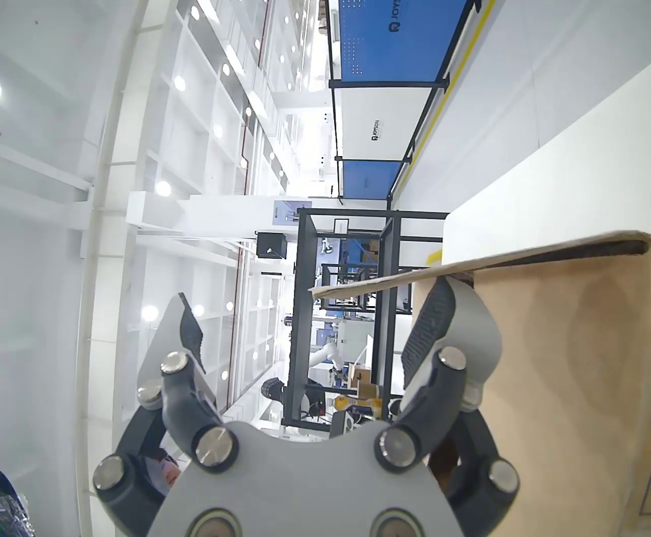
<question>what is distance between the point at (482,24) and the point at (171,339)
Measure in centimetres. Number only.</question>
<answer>279</answer>
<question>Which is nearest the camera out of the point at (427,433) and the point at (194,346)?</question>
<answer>point at (427,433)</answer>
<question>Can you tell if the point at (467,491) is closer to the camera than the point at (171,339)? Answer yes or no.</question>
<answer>Yes</answer>
